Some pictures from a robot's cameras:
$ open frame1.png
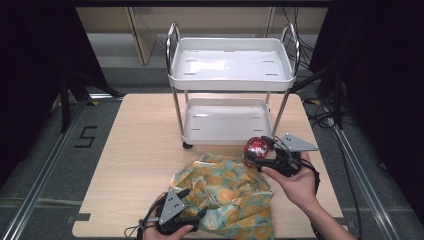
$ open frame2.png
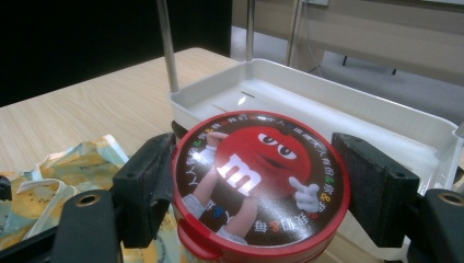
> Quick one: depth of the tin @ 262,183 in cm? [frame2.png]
8.1 cm
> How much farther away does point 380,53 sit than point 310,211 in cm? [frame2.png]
131.1 cm
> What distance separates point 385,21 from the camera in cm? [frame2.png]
129.5 cm
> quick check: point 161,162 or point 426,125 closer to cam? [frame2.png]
point 161,162
